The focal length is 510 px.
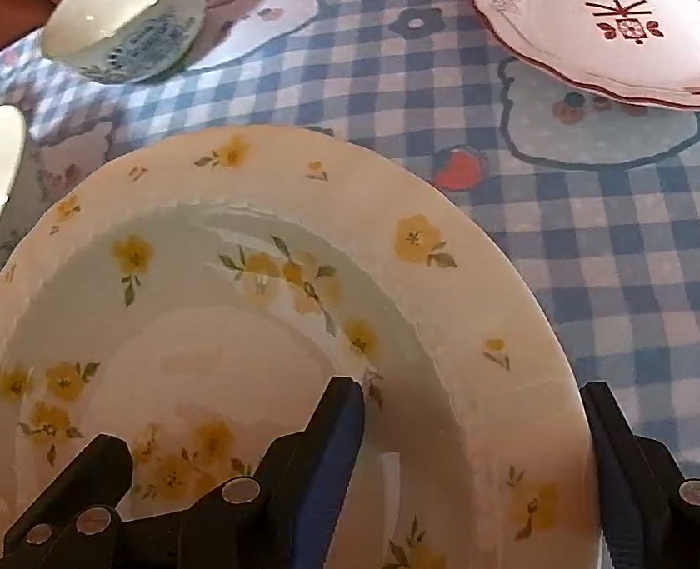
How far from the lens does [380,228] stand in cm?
11.9

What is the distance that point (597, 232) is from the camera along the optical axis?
19.6 cm

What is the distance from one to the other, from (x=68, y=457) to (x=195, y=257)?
0.09 meters

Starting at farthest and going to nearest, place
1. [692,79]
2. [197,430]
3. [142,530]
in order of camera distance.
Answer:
[692,79]
[197,430]
[142,530]

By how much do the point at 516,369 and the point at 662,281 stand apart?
12.5 centimetres

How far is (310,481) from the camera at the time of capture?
0.08 metres

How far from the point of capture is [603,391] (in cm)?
9.7

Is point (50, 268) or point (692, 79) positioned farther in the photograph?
point (692, 79)

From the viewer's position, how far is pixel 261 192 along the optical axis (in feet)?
0.43

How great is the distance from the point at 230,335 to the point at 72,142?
25.7 centimetres

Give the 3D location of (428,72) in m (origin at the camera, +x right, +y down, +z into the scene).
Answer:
(0.038, -0.111, 0.251)

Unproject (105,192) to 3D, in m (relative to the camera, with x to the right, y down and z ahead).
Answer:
(-0.080, -0.028, 0.151)

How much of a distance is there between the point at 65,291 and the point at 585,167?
21.5 cm

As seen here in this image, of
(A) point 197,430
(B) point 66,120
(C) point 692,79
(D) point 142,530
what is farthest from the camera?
(B) point 66,120

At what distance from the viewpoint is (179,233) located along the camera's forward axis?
5.75 inches

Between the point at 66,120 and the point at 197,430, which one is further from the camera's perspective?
the point at 66,120

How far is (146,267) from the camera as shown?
153 mm

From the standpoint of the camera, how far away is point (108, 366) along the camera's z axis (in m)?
0.16

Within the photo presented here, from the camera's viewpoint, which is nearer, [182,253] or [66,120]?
[182,253]

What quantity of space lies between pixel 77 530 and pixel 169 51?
0.27 metres

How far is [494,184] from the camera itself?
0.22 m

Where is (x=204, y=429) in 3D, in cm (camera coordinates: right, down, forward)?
(-4.5, 4.2, 14.5)

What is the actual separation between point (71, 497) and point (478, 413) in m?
0.10
